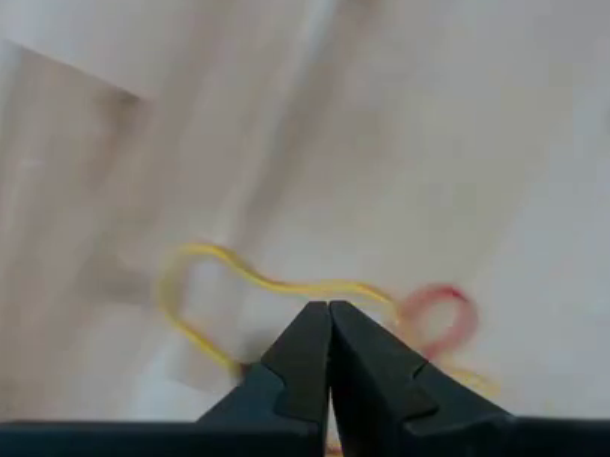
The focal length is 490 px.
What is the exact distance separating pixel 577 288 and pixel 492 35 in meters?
0.103

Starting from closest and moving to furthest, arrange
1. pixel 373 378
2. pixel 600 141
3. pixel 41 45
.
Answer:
pixel 373 378 < pixel 41 45 < pixel 600 141

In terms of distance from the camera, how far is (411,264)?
0.608 feet

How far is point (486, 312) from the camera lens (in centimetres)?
19.3

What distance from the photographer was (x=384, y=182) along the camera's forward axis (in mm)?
176

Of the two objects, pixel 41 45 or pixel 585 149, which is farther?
pixel 585 149

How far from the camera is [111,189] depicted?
0.556 ft

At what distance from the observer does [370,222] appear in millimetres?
180

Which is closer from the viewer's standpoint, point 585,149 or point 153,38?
point 153,38

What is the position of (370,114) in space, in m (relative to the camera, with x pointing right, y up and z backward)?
(0.022, 0.039, -0.169)

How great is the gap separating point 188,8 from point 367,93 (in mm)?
65

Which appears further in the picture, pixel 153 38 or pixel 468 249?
pixel 468 249

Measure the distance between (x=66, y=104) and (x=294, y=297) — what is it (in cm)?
10.5

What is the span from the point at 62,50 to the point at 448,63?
12.7 cm

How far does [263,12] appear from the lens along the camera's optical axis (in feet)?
0.515

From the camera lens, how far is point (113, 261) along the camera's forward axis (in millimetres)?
177

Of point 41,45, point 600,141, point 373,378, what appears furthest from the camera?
point 600,141

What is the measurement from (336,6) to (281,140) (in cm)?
4.6

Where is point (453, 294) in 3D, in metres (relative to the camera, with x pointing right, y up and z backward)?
(0.057, -0.026, -0.190)

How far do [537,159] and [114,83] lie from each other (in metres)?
0.149

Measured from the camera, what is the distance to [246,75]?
16.2 cm

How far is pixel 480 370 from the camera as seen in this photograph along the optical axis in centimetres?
20.1

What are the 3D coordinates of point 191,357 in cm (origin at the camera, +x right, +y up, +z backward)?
(-4.5, -5.1, -19.0)
